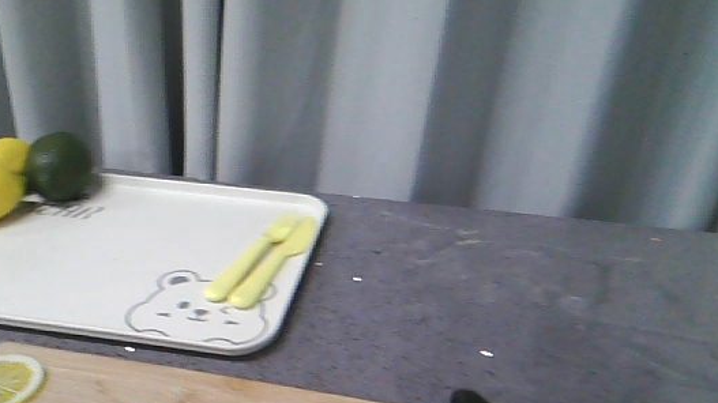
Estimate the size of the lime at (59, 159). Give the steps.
Actual size ≈ 6.8 cm
Edges: (59, 132), (59, 200)
Size in pixels = 200 - 132 = 68 px
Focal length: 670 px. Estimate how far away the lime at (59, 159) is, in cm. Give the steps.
Distance from the camera = focal length * actual size / size in pixels = 670 * 6.8 / 68 = 67.0 cm
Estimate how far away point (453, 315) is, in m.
0.547
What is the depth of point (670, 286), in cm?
59.0
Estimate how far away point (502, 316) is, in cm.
54.7
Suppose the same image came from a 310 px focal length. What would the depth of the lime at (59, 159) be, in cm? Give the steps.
Distance from the camera = focal length * actual size / size in pixels = 310 * 6.8 / 68 = 31.0 cm
